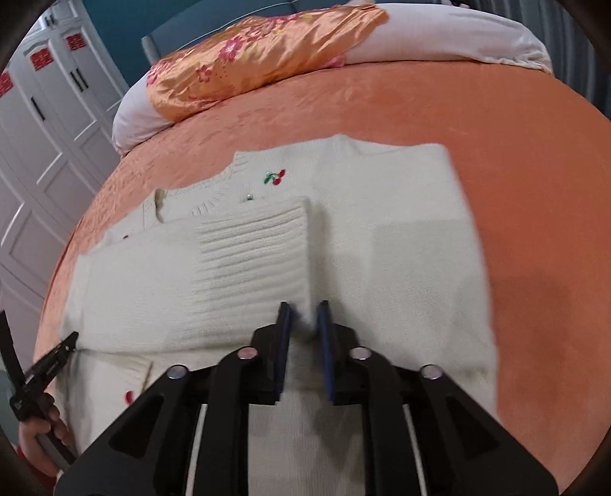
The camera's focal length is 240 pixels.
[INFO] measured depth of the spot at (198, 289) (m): 0.142
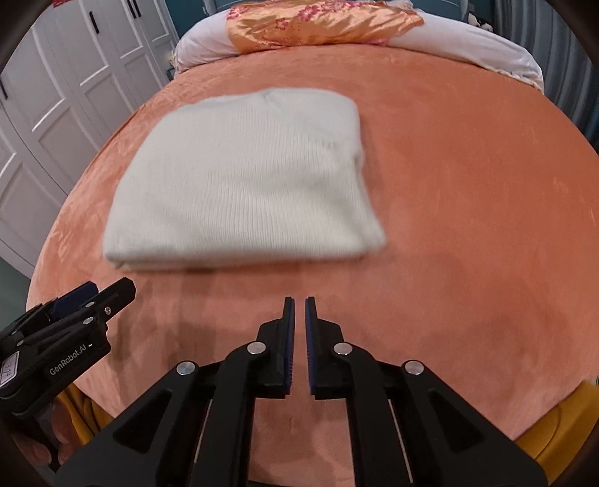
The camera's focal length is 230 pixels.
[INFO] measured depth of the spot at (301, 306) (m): 0.157
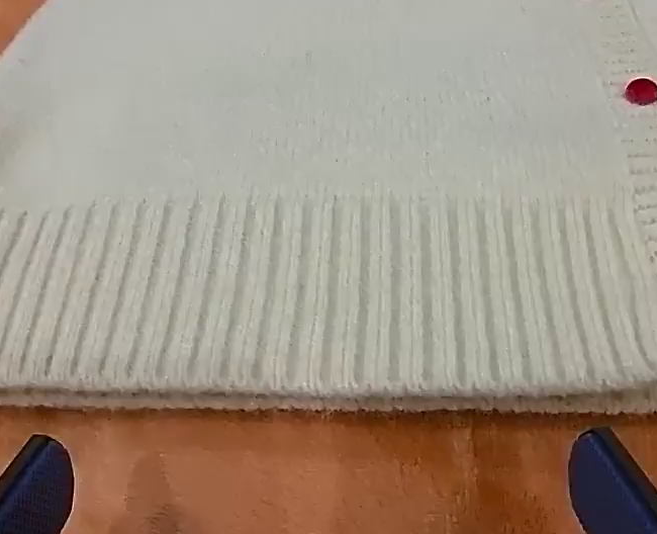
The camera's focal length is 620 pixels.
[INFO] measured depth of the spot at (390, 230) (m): 0.169
